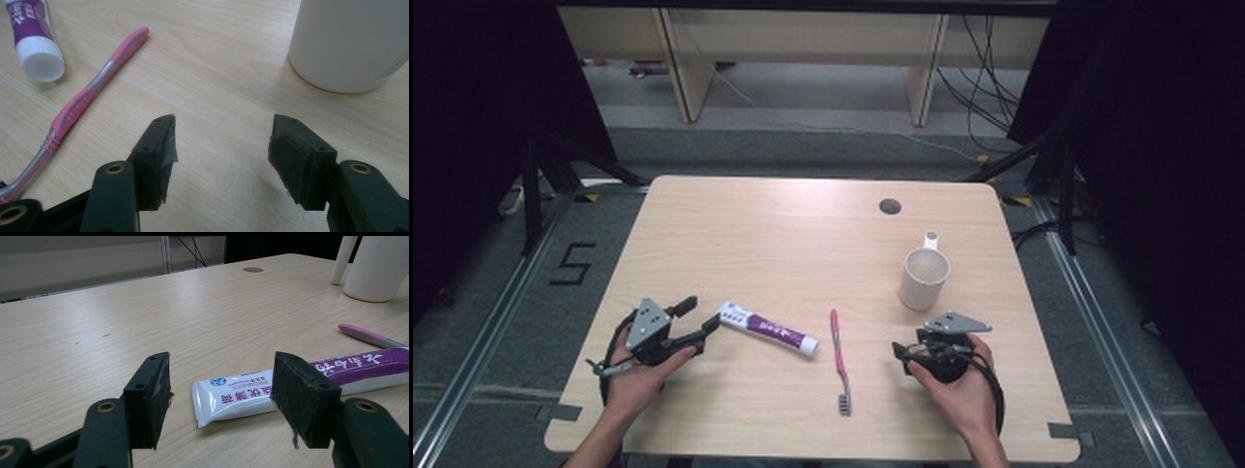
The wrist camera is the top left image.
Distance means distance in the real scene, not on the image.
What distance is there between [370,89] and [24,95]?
27.3 cm

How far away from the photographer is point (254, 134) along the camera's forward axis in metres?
0.134

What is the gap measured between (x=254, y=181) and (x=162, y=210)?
5.6 centimetres

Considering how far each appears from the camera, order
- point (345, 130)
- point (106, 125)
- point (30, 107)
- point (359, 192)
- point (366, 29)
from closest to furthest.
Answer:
point (359, 192) < point (366, 29) < point (345, 130) < point (106, 125) < point (30, 107)

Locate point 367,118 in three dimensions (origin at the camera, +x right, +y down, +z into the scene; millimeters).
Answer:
(102, 1, 129)

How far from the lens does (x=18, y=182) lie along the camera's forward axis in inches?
5.35

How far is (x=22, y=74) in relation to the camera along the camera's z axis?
0.197m

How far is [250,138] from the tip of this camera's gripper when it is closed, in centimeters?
3.0

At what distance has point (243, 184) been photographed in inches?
4.72

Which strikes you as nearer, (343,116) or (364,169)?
(364,169)

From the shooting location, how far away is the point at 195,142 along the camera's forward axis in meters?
0.138

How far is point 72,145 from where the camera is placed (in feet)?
0.491

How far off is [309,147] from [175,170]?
0.273ft

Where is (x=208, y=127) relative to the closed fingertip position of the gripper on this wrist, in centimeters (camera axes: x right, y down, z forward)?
(-0.6, 0.1, 2.9)

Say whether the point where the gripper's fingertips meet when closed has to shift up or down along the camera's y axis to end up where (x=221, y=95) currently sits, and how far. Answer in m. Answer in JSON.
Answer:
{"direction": "up", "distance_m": 0.021}

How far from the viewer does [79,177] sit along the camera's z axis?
0.449ft

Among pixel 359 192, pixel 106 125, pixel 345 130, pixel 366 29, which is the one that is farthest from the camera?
pixel 106 125

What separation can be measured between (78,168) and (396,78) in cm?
22.2

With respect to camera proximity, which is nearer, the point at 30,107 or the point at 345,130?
the point at 345,130

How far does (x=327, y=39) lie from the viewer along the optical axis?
121mm

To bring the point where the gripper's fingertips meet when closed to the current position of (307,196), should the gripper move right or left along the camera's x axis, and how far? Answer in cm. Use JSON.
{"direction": "right", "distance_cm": 2.6}

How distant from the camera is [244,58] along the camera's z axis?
6.63 inches

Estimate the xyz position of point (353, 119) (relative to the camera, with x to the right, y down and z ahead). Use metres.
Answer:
(0.093, 0.002, 0.130)

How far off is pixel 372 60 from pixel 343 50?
0.060 feet

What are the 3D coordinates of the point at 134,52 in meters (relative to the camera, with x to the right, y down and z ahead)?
(-0.064, -0.058, 0.190)

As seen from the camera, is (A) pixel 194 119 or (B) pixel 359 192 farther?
(A) pixel 194 119

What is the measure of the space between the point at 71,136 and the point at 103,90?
4.3 cm
